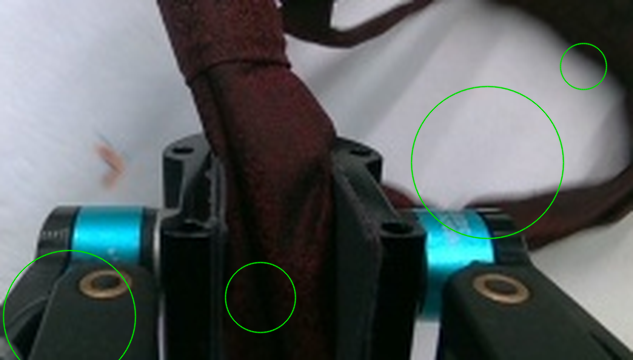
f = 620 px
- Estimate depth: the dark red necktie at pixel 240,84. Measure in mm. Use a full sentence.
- The range from the camera to the dark red necktie at pixel 240,84 is 93 millimeters.
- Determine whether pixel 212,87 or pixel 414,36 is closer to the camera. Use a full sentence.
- Of pixel 212,87 and pixel 414,36, the camera is closer to pixel 212,87.
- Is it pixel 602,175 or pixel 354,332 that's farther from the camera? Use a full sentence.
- In this photo, of pixel 602,175 and pixel 354,332, the more distant one is pixel 602,175.
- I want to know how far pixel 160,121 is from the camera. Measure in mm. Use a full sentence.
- The photo places pixel 160,121 at a depth of 150 millimeters.
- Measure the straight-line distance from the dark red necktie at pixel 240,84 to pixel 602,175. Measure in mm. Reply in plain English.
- Straight-line distance, the dark red necktie at pixel 240,84 to pixel 602,175: 105 millimeters.
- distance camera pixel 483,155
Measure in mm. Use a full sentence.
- Seen from the camera, pixel 483,155 lies at a depth of 159 millimeters.
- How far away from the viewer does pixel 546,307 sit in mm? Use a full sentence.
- In camera coordinates, pixel 546,307 has a depth of 73 millimeters.
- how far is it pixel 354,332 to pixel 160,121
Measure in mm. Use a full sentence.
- Measured point to point, pixel 354,332 and pixel 160,121 are 87 millimeters apart.
